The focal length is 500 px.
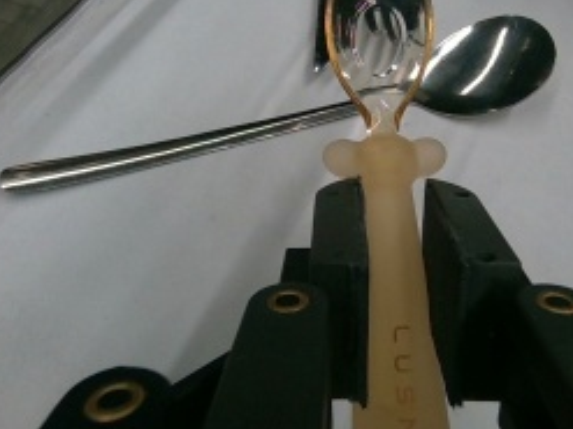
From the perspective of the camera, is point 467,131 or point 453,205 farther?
point 467,131

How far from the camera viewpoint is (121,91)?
0.580 feet

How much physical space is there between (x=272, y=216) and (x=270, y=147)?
25 mm

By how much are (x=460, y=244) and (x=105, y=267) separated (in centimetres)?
11.1

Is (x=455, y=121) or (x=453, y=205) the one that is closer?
(x=453, y=205)

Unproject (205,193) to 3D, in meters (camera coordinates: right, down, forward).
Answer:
(-0.025, -0.007, 0.160)

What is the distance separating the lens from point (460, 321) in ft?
0.22

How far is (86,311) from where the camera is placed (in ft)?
0.47

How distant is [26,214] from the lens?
15.8 centimetres

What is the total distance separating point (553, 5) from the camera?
194mm

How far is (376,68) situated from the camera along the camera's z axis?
0.11 meters

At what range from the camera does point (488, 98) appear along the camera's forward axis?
0.16m

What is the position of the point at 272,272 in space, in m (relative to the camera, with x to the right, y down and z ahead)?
(-0.004, 0.017, 0.148)

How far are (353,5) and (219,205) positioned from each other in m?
0.07

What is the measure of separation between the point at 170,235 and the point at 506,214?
10.4cm

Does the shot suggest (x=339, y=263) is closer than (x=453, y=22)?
Yes

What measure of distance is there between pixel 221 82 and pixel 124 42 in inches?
1.58

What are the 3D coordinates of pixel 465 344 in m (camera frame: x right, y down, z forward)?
(0.025, 0.018, 0.067)

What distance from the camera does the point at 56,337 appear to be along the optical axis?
0.466 feet

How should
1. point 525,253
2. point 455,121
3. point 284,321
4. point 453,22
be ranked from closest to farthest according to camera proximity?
point 284,321
point 525,253
point 455,121
point 453,22

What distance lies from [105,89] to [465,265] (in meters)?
0.15

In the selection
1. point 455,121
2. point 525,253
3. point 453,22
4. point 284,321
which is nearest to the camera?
point 284,321

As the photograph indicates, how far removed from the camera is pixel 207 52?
0.605 ft
